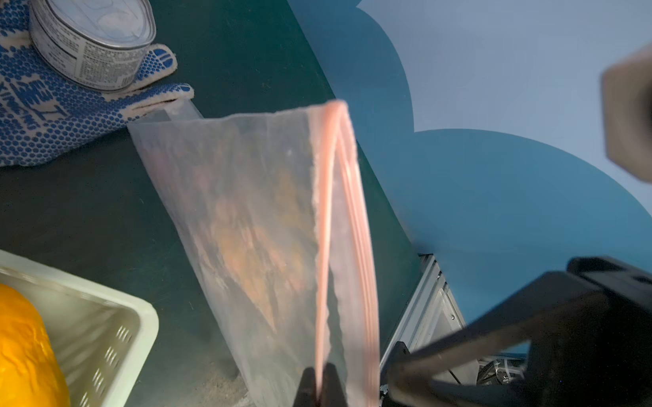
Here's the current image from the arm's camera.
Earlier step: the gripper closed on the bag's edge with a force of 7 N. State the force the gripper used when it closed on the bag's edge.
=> 7 N
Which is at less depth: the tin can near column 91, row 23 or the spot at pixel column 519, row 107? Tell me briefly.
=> That's the tin can near column 91, row 23.
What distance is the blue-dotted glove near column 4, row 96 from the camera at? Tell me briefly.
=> Somewhere near 18.9 centimeters.
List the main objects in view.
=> Plastic bag, glove, tin can, basket, orange-yellow item, gripper
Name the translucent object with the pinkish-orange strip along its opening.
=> A zip-top plastic bag
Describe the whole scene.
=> A gripper is at an upright, translucent zip-top bag over a dark green surface. A tin can rests on a blue patterned glove at the upper left, and a pale basket holding something orange-yellow is at the lower left. A wall in shades of blue fills the background on the right.
